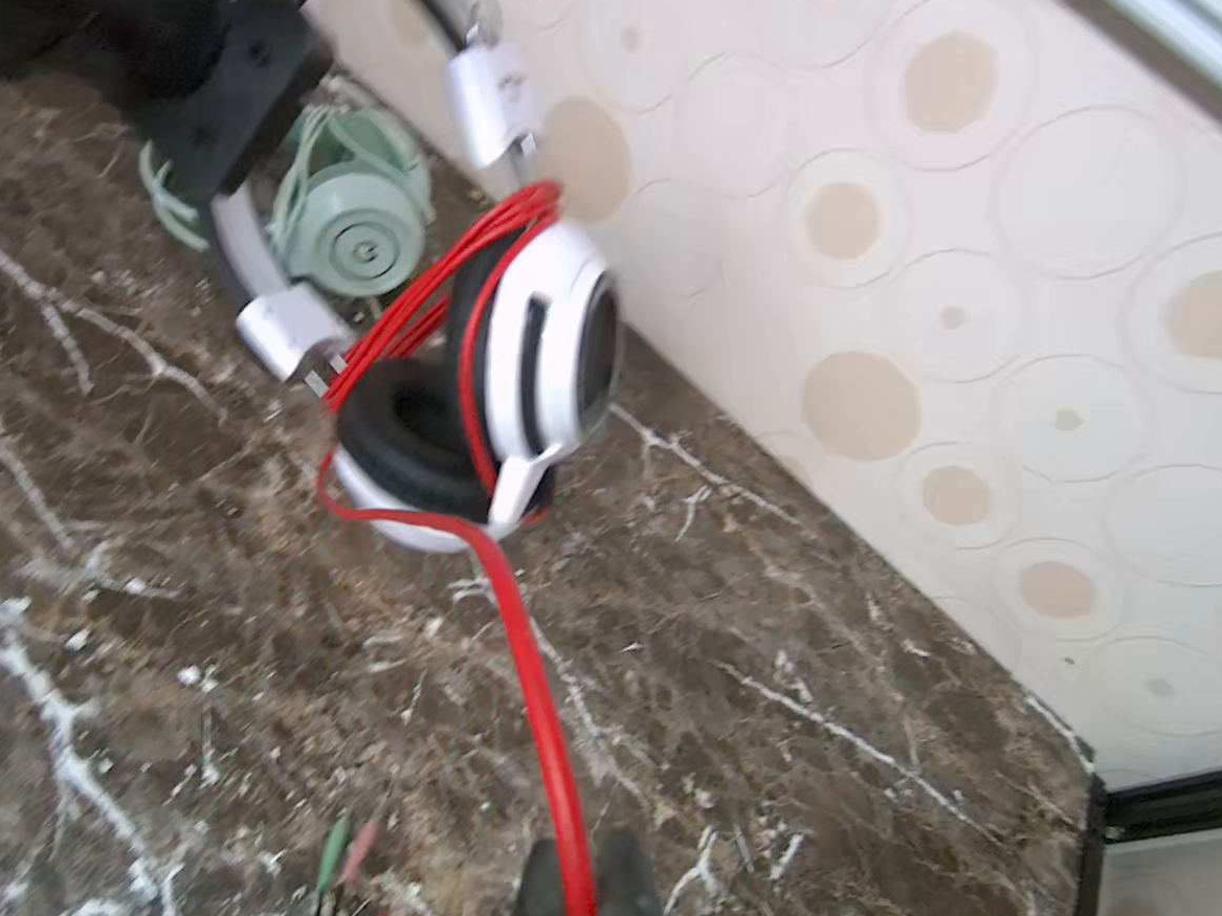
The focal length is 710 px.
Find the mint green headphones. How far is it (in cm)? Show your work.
Pixel: (353, 202)
Opposite edges: (333, 295), (376, 110)
Size in the image = √((376 - 333)² + (295 - 110)²) = 190 px
True size ≈ 14.6 cm
Distance = focal length · true size / size in the image = 710 · 14.6 / 190 = 54.6 cm
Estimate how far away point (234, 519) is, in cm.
47.5
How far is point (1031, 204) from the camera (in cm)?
48.1
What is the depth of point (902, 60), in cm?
48.1
